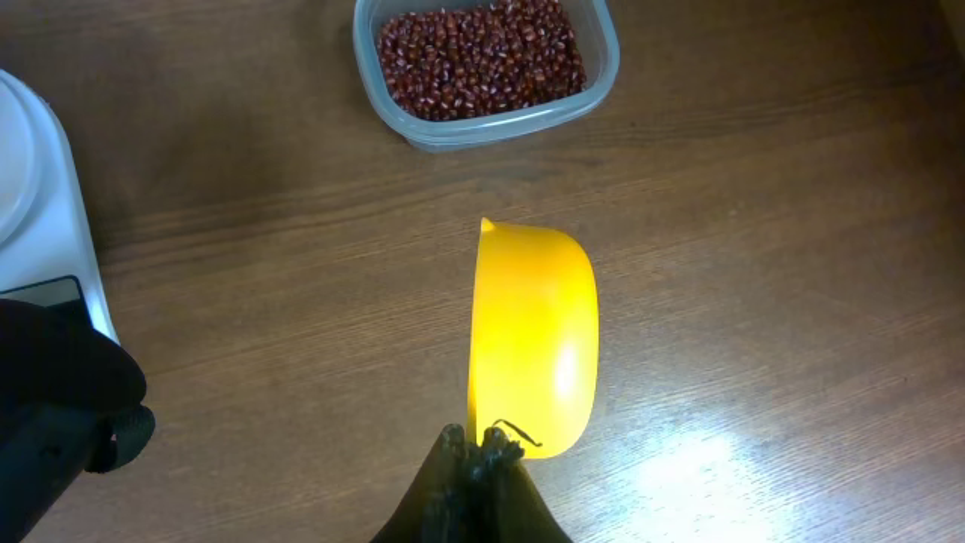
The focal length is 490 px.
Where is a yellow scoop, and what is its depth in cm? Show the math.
Position in the image: (534, 352)
Opposite edges: (472, 336), (597, 343)
Span in the image = sqrt((597 - 472)^2 + (343 - 336)^2) = 125 px
Actual span: about 2.6 cm
Distance from the camera = focal length * actual span / span in the image = 490 * 2.6 / 125 = 10.2 cm
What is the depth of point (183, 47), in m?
0.347
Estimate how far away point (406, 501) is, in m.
0.065
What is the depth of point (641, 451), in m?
0.348
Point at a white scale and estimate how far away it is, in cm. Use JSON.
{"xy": [45, 231], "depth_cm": 29.5}
